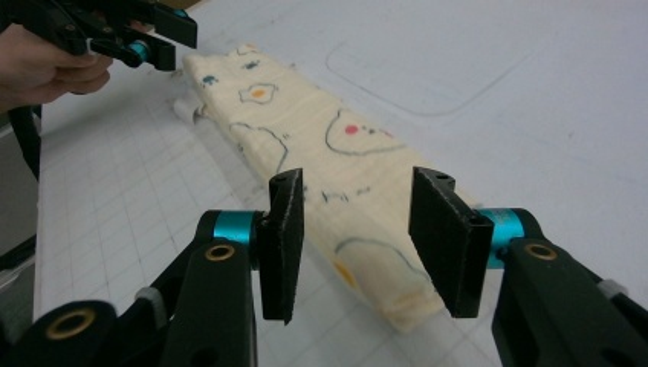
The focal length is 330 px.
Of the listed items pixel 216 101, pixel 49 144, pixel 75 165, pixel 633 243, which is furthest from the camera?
pixel 49 144

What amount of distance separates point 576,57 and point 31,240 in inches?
65.15

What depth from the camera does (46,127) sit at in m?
0.40

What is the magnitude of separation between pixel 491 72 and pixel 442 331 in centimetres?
17.4

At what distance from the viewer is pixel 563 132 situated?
17.8 centimetres

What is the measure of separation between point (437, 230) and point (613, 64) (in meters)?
0.20

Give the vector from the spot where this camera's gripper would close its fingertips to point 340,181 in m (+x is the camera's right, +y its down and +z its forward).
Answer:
(0.000, -0.008, 0.073)

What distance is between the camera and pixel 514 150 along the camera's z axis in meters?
0.18

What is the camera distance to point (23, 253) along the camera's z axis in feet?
3.95

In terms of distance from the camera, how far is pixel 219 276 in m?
0.06

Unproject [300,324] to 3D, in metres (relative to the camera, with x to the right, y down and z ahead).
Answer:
(-0.011, 0.067, 0.156)

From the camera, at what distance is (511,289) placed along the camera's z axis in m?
0.07

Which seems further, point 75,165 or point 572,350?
point 75,165

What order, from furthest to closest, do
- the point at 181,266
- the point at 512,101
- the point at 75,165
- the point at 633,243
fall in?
the point at 75,165 > the point at 512,101 > the point at 633,243 > the point at 181,266

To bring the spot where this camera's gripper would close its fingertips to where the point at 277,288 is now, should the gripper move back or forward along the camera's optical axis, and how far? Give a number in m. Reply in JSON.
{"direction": "back", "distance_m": 0.038}

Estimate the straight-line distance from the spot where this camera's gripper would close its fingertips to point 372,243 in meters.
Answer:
0.05

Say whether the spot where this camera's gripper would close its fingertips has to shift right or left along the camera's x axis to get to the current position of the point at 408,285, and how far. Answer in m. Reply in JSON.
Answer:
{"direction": "right", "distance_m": 0.027}

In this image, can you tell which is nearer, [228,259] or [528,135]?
[228,259]

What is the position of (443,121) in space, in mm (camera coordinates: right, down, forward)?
(76, -39, 209)

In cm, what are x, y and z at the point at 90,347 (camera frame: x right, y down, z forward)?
(-3.3, 2.4, 4.7)

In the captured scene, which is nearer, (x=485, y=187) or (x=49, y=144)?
(x=485, y=187)

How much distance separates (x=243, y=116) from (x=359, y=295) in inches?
6.06

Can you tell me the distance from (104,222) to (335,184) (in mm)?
186

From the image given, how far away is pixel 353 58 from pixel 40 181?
1.053 feet

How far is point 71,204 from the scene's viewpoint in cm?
27.8

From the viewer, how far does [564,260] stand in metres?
0.06

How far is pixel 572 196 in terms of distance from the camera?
0.510ft
